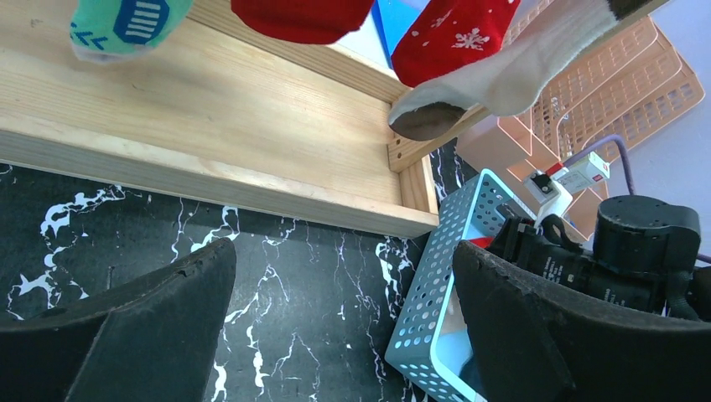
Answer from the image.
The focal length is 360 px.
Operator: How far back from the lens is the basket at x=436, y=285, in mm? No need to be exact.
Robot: About 393 millimetres.
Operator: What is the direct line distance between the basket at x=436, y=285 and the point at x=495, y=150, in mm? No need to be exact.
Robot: About 312 millimetres.
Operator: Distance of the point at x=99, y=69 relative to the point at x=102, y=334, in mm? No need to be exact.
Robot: About 358 millimetres.
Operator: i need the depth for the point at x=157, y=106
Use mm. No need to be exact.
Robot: About 352 millimetres.
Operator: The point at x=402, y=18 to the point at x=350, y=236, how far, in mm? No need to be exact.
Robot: About 448 millimetres.
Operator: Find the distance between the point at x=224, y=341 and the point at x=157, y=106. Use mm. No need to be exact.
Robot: About 232 millimetres.
